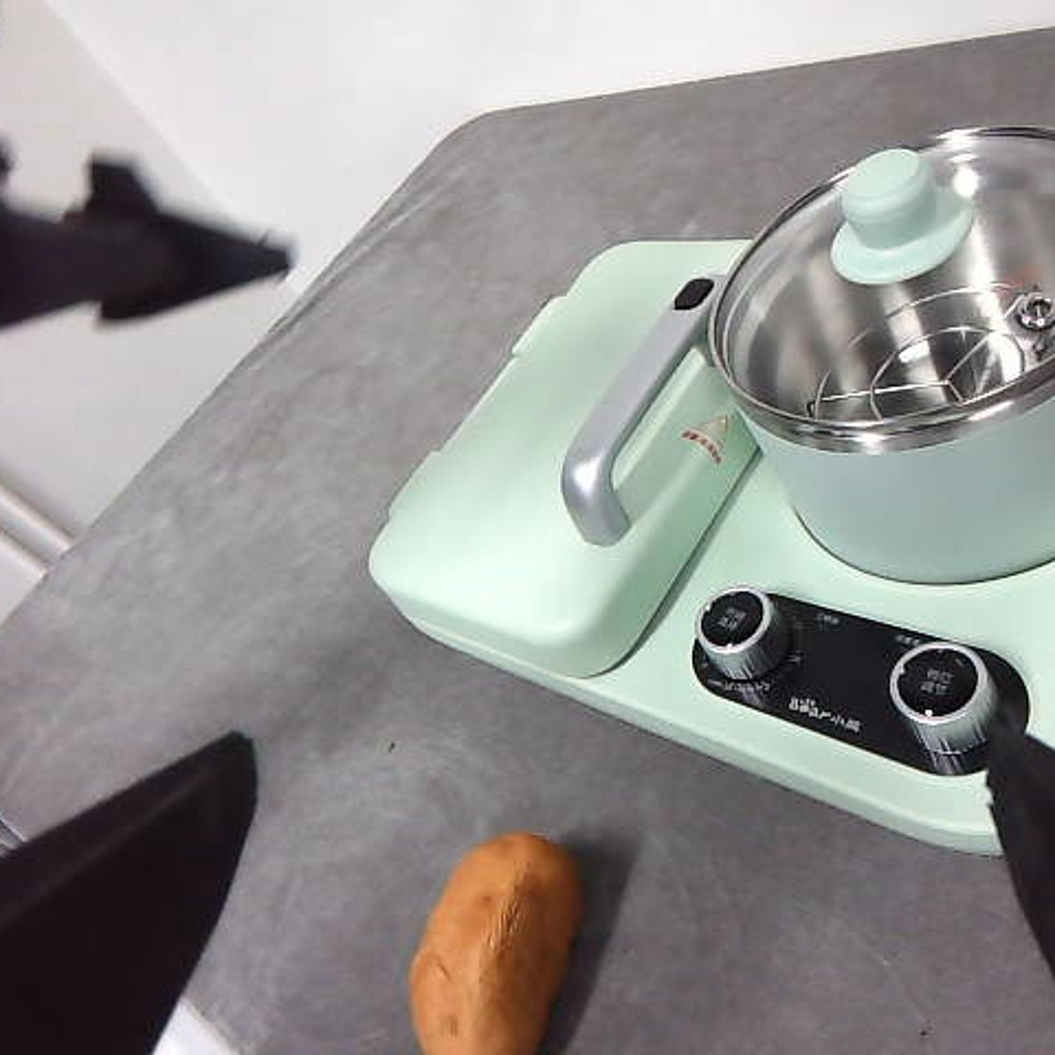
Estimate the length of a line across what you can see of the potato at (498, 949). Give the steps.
Actual span: about 5.9 cm
Edge pixels: (425, 929), (565, 968)
Apparent span = sqrt((565 - 425)^2 + (968 - 929)^2) = 145 px
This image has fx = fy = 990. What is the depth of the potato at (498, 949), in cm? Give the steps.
Depth = focal length * actual span / apparent span = 990 * 5.9 / 145 = 40.3 cm
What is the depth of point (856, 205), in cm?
33.8
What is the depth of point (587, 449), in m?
0.42
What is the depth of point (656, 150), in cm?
84.1
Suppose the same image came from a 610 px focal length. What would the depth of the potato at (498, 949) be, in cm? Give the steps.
Depth = focal length * actual span / apparent span = 610 * 5.9 / 145 = 24.8 cm
